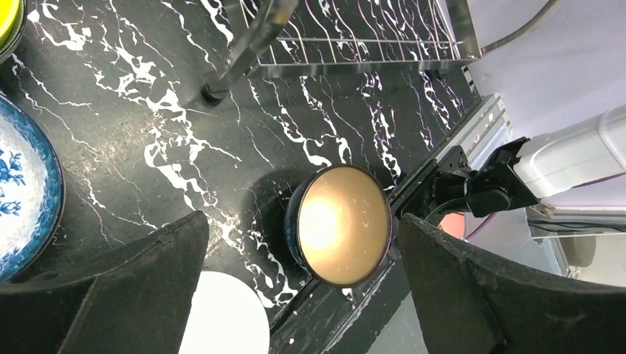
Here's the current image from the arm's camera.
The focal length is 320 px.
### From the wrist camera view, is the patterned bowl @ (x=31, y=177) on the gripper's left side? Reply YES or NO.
YES.

